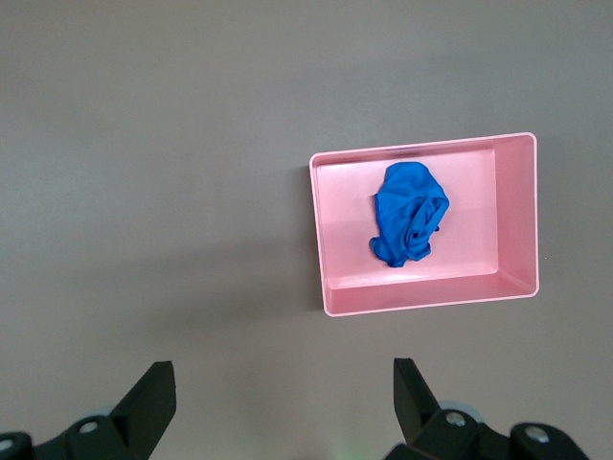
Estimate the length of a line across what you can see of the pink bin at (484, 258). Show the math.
Physical size ≈ 33.3 cm
Edge pixels: (317, 235), (537, 214)
Apparent size = √((537 − 317)² + (235 − 214)²) = 221 px
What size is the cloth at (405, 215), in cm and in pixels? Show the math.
Physical size ≈ 16.8 cm
Edge pixels: (387, 263), (425, 166)
Apparent size = √((425 − 387)² + (263 − 166)²) = 104 px
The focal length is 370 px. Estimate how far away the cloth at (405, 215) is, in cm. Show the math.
Distance from the camera = focal length × physical size / apparent size = 370 × 16.8 / 104 = 59.8 cm
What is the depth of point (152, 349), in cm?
66.7
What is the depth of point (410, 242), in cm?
58.9
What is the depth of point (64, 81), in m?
0.60
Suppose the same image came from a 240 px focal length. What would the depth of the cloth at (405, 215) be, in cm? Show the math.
Distance from the camera = focal length × physical size / apparent size = 240 × 16.8 / 104 = 38.8 cm
